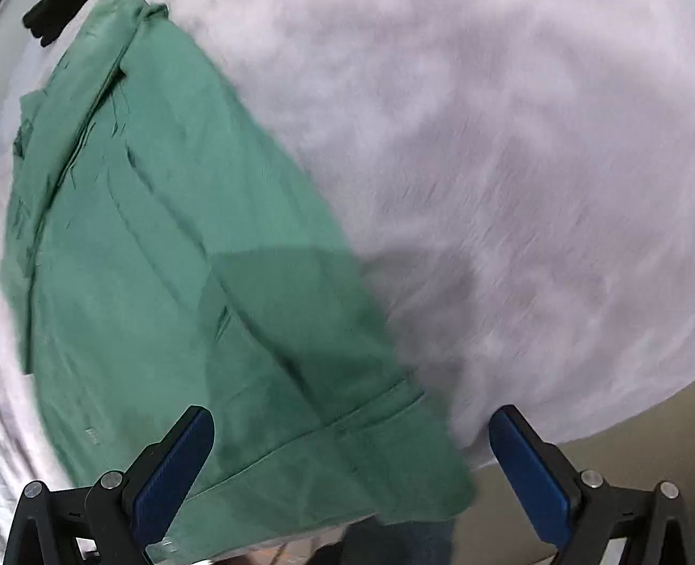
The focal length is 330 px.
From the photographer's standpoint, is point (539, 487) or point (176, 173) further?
point (176, 173)

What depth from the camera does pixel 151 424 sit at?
5.84 inches

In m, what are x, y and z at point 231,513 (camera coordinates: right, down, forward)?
(-0.061, 0.117, 0.131)

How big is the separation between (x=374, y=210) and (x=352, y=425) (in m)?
0.075

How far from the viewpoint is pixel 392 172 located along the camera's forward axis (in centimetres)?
10.8

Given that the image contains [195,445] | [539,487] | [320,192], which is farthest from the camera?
[320,192]

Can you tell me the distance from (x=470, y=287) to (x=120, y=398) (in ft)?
0.660

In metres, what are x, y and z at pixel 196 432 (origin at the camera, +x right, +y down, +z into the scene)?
(-0.051, 0.048, 0.092)

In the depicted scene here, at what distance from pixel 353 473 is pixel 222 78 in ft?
0.572

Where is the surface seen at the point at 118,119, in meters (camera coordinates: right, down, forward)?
(-0.151, -0.114, 0.160)

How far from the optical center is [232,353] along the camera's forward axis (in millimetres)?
124

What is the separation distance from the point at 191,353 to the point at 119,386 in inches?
3.07

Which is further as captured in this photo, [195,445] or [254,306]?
[254,306]

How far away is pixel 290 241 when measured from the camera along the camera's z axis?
4.51 inches

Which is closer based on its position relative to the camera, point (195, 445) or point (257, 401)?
point (195, 445)

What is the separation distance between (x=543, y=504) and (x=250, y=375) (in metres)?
0.110

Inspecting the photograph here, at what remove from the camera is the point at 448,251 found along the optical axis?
0.347ft

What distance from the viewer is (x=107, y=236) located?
158mm

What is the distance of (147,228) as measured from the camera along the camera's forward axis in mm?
140

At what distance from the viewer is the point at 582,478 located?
5.5 centimetres

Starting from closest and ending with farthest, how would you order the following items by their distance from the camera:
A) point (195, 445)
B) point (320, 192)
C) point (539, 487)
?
point (539, 487)
point (195, 445)
point (320, 192)

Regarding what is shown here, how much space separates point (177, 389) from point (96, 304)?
8.7 centimetres

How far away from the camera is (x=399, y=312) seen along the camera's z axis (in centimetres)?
11.2
